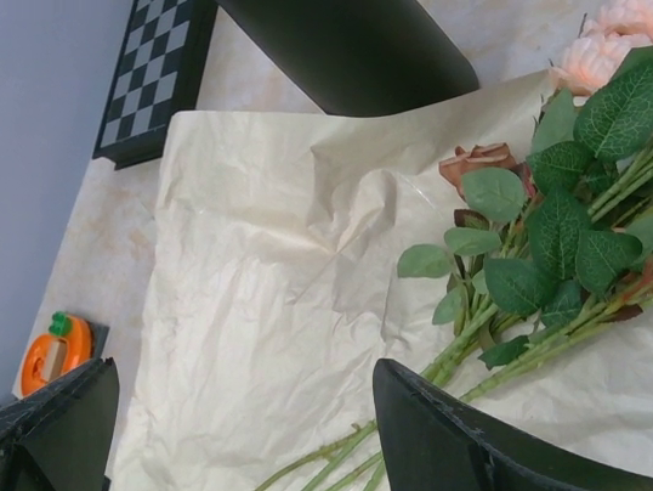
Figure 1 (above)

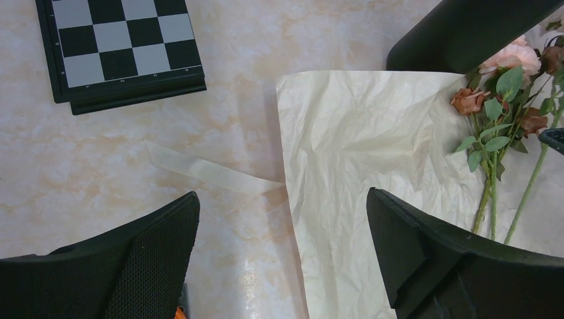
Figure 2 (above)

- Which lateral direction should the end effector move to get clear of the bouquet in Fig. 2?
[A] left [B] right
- A
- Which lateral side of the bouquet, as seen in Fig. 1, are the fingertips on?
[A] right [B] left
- B
